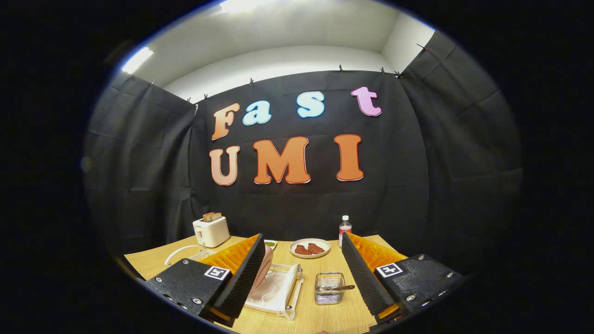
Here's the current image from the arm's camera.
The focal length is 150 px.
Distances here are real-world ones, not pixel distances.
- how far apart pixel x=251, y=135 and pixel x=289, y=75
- roughly 67.5 centimetres
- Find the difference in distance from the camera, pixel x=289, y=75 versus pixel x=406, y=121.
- Around 21.3 centimetres, I think.
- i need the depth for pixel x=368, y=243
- 10.8 centimetres or so.
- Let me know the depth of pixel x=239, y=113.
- I'd estimate 102.8 centimetres.
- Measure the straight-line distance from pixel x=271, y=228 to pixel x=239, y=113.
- Looks like 98.4 centimetres.
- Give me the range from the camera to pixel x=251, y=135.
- Roughly 97.9 centimetres.
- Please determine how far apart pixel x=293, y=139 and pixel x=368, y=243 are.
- They're about 86.8 centimetres apart.
